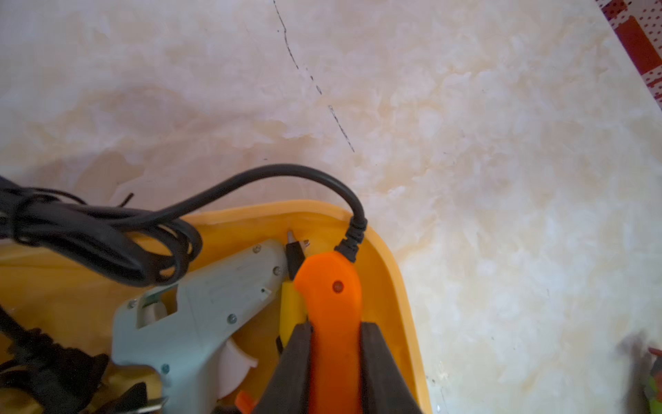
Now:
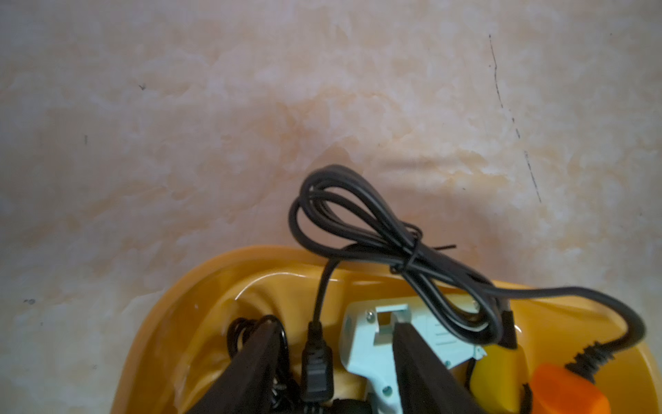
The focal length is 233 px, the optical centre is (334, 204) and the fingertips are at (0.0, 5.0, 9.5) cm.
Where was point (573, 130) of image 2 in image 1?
[379, 72]
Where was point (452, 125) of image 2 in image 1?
[243, 98]
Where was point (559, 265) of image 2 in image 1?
[383, 208]
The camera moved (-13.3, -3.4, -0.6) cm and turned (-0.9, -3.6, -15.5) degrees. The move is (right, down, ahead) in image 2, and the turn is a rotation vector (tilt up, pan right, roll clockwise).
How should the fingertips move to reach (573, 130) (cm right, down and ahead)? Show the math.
Same point in image 1: (379, 72)
Lens distortion: small
Without the rotation = (379, 72) rotated by (0.9, 3.6, 15.5) degrees = (430, 84)
Disparity in x = 430 − 573 = -143 px
Pixels from centre = 430 − 334 = 96 px
Depth = (focal length × move right − pixels from centre × move ahead) / disparity = (233 × (-13.3) − 96 × (-0.6)) / (-143) = (-3098.9 − (-57.6)) / (-143) = -3041.3 / (-143) = 21.3 cm
Right of the camera ≈ 22.0 cm
Down from the camera ≈ -6.4 cm
Offset = (right, down, depth) − fingertips = (22.0, -6.4, 21.3) − (0.0, 5.0, 9.5) = (22.0, -11.4, 11.8) cm
Between the fingers? no
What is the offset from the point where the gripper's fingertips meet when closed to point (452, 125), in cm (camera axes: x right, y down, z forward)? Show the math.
Same point in image 1: (243, 98)
Lens distortion: small
Without the rotation = (243, 98) rotated by (0.9, 3.6, 15.5) degrees = (290, 77)
Disparity in x = 290 − 452 = -162 px
Pixels from centre = 290 − 334 = -44 px
Depth = (focal length × move right − pixels from centre × move ahead) / disparity = (233 × (-13.3) − (-44) × (-0.6)) / (-162) = (-3098.9 − 26.4) / (-162) = -3125.3 / (-162) = 19.3 cm
Right of the camera ≈ 9.8 cm
Down from the camera ≈ -6.2 cm
Offset = (right, down, depth) − fingertips = (9.8, -6.2, 19.3) − (0.0, 5.0, 9.5) = (9.8, -11.2, 9.8) cm
Between the fingers? no
